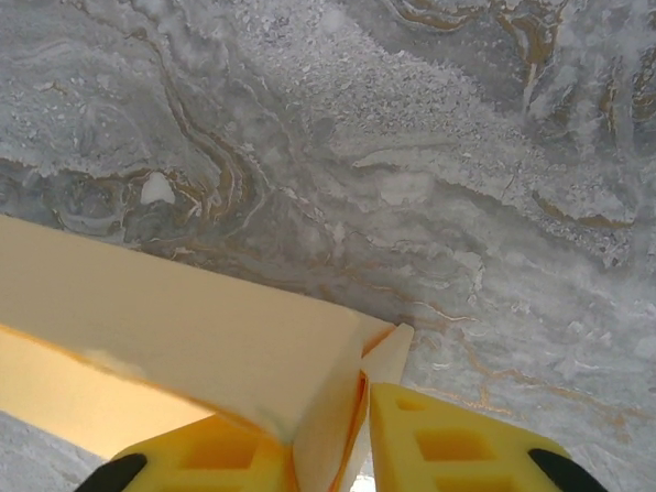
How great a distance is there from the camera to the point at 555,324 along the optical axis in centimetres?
17.9

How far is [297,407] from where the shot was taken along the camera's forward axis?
0.077m

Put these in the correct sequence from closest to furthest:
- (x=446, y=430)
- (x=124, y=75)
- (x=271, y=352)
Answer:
(x=446, y=430)
(x=271, y=352)
(x=124, y=75)

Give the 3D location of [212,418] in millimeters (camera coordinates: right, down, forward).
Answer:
(-20, 31, 76)

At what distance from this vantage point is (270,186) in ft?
0.711

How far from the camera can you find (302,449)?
7.7cm

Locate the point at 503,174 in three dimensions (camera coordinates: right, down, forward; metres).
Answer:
(0.077, -0.031, 0.188)

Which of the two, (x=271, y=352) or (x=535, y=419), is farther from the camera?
(x=535, y=419)

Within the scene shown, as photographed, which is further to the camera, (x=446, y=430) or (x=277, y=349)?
(x=277, y=349)

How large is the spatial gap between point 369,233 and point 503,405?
0.311 feet

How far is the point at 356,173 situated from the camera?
0.673 feet

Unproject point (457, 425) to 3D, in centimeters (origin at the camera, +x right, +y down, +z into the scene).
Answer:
(2.2, 3.0, 7.2)

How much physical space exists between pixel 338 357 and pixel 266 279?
128 mm

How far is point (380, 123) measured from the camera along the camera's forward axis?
20.3 centimetres

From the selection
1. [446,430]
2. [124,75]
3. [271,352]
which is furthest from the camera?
[124,75]

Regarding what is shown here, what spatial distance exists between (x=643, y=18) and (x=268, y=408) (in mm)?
213

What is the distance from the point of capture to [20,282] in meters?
0.117

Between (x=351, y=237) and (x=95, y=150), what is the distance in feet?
0.523

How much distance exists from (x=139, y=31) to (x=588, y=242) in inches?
10.08

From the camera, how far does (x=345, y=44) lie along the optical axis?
0.688 feet

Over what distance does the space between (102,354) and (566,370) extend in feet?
0.567

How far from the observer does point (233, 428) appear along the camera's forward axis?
7.3cm

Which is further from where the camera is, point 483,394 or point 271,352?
point 483,394
